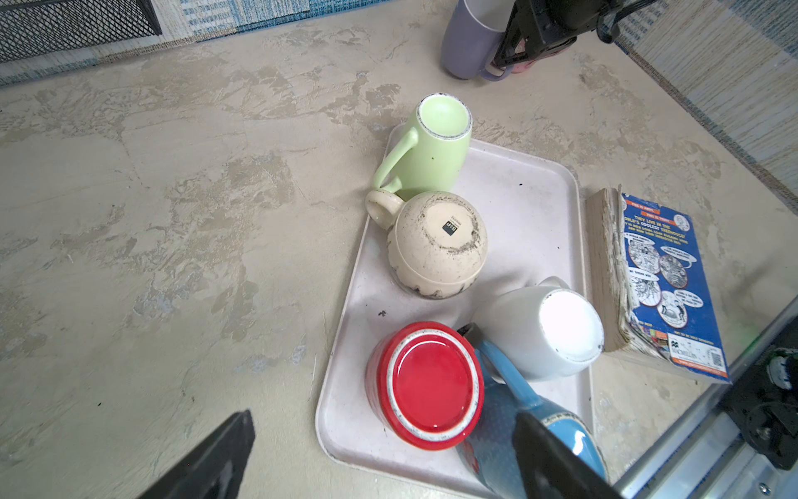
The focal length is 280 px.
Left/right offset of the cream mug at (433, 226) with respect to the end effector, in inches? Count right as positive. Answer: 1.9
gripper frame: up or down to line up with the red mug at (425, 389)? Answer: down
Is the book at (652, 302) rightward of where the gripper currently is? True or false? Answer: True.
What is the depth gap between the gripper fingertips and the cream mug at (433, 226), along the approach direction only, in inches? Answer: 6.5
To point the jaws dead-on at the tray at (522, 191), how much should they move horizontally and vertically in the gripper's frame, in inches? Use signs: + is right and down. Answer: (7.8, 1.1)
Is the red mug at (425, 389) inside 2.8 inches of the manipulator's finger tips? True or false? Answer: False.
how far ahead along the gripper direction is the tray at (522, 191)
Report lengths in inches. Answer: 12.2
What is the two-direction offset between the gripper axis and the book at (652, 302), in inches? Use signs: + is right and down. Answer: (12.1, 4.4)
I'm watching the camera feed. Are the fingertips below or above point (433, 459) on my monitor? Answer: Above.
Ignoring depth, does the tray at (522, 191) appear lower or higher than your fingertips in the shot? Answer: Higher.
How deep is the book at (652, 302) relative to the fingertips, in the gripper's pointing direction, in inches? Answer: 7.3
